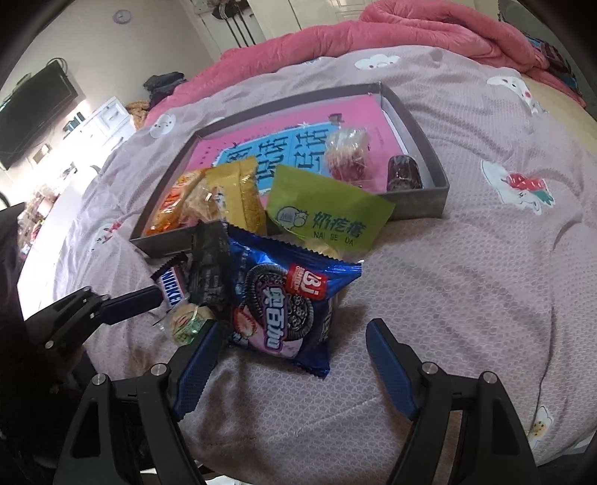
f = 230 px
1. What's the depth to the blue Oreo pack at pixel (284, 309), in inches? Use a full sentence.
Relative to the camera, the blue Oreo pack at pixel (284, 309) sits at a depth of 4.3 inches.
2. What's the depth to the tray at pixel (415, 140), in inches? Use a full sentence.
Relative to the camera, the tray at pixel (415, 140) sits at a depth of 6.5 inches.
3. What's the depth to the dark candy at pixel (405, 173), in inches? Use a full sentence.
Relative to the camera, the dark candy at pixel (405, 173) sits at a depth of 5.5 inches.
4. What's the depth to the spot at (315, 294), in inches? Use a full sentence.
Relative to the camera, the spot at (315, 294) sits at a depth of 4.1 inches.
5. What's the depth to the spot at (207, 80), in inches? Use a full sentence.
Relative to the camera, the spot at (207, 80) sits at a depth of 21.1 inches.
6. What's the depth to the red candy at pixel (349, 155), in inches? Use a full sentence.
Relative to the camera, the red candy at pixel (349, 155) sits at a depth of 6.2 inches.
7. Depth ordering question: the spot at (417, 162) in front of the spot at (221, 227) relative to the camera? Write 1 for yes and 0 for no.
0
